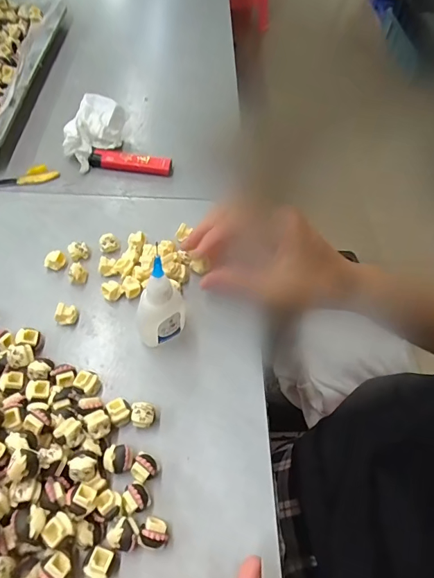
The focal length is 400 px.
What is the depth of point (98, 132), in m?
0.399
